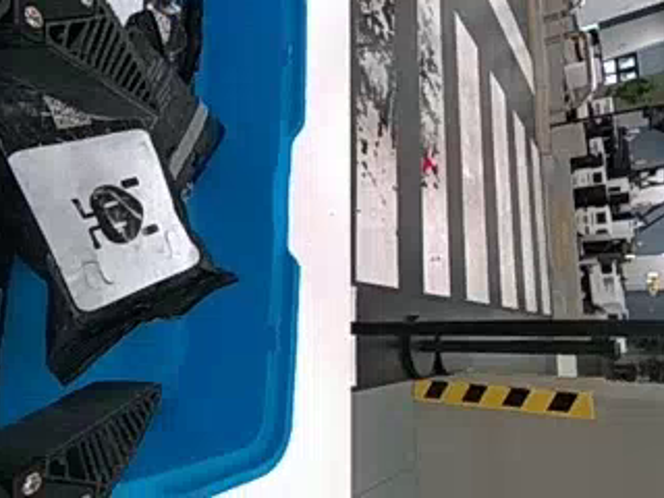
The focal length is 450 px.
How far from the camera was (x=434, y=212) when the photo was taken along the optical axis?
267.7 cm

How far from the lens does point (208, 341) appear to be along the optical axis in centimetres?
27.4

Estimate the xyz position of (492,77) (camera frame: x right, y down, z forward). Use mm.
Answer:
(1437, -1536, 4033)

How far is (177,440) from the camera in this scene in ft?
0.784

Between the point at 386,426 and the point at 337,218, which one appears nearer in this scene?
the point at 337,218

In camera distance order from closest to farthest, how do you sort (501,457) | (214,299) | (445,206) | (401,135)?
1. (214,299)
2. (501,457)
3. (401,135)
4. (445,206)

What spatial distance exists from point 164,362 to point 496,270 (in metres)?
3.658

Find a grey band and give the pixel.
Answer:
[191,142]

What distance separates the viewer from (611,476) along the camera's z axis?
1742 mm

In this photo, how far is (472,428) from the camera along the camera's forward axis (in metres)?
2.059

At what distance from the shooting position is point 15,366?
0.206 metres

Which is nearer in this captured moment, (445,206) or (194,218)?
(194,218)

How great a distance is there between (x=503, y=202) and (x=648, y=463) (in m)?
2.610

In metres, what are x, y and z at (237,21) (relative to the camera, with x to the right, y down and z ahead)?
(-0.066, -0.157, 0.309)

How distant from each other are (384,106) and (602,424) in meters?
1.678

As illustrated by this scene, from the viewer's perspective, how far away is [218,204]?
0.291 metres

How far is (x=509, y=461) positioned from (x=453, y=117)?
2133 millimetres

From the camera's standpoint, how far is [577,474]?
1805 millimetres
